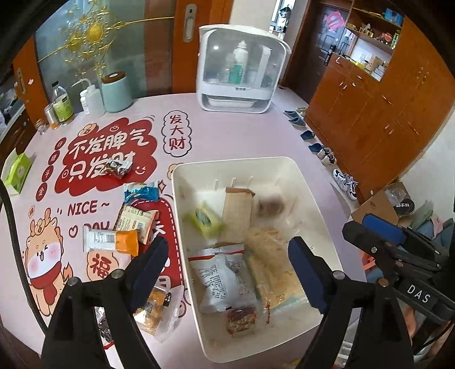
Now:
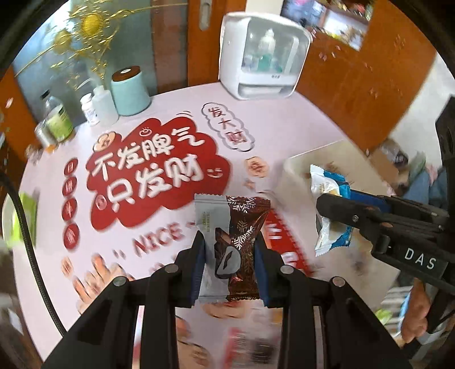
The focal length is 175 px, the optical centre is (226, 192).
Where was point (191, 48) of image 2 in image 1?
[175, 59]
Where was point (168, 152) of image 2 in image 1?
[119, 147]
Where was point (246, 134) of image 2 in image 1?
[187, 142]
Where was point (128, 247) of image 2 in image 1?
[66, 209]
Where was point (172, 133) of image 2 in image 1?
[130, 133]
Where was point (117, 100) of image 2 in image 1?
[104, 98]
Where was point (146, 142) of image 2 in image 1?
[110, 137]
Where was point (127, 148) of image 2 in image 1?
[97, 139]
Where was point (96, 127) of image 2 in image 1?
[87, 117]
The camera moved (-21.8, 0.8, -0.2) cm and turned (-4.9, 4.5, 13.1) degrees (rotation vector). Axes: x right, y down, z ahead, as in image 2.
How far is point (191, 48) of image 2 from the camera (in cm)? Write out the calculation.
Same point in image 1: (175, 59)
Lens distortion: too large to triangulate
Depth by eye ≈ 42.5 cm
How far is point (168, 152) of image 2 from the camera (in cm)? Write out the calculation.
Same point in image 1: (119, 147)
Lens distortion: too large to triangulate
Depth by eye ≈ 37.2 cm
